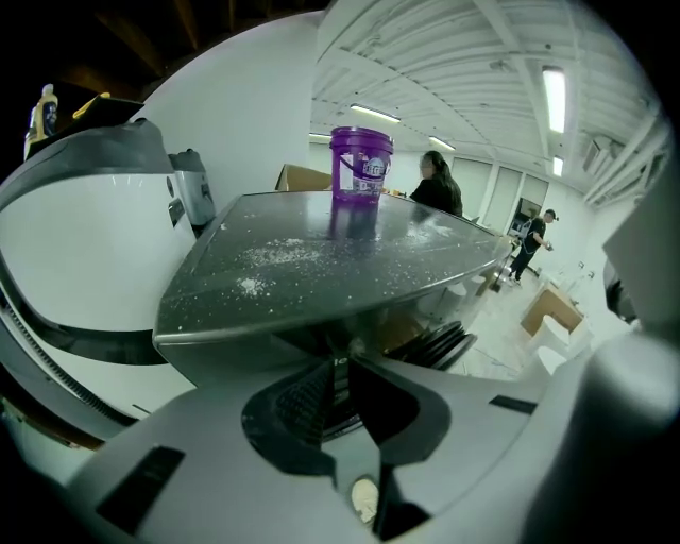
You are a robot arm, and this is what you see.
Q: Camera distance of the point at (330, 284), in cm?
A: Approximately 11.4 cm.
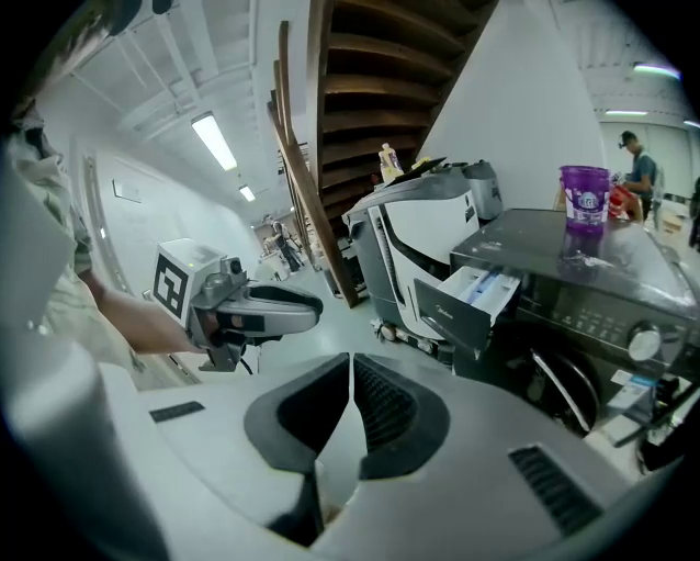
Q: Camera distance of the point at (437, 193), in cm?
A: Approximately 58.4 cm.
